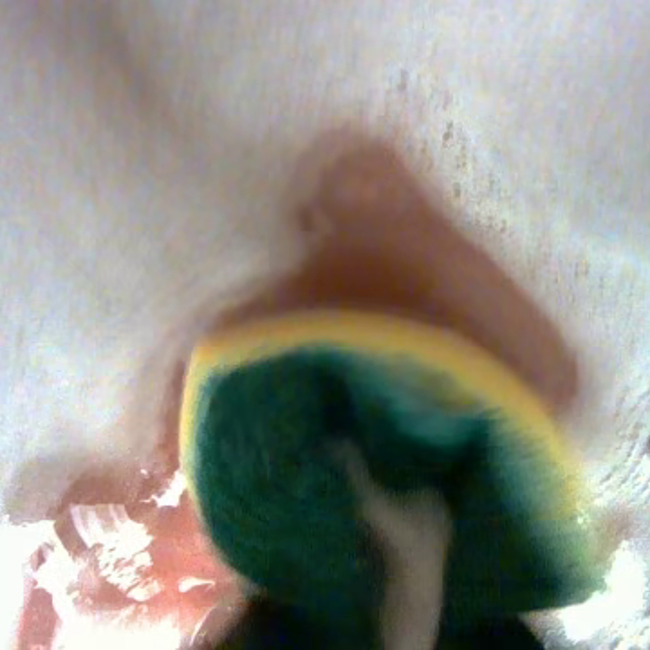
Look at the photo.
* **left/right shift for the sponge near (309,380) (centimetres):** left 1.0
